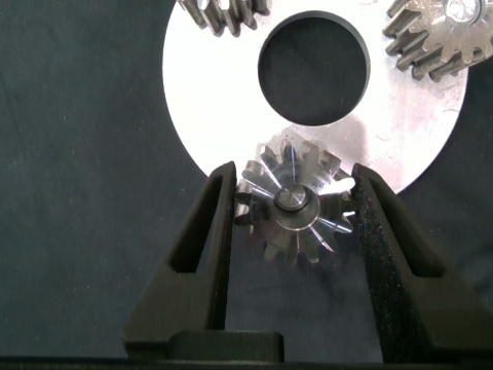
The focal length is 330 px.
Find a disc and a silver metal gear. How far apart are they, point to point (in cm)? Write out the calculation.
Disc: pixel (391, 135), depth ~ 15.2 cm
Silver metal gear: pixel (446, 31), depth ~ 11.6 cm
Offset in the image plane ~ 3.2 cm
Depth offset = 15.2 - 11.6 = 3.6 cm
Straight-line distance = sqrt(offset in the image plane**2 + depth offset**2) = sqrt(3.2**2 + 3.6**2) = 4.8 cm
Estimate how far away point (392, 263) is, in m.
0.08
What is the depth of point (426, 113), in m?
0.15
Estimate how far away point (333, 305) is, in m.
0.17
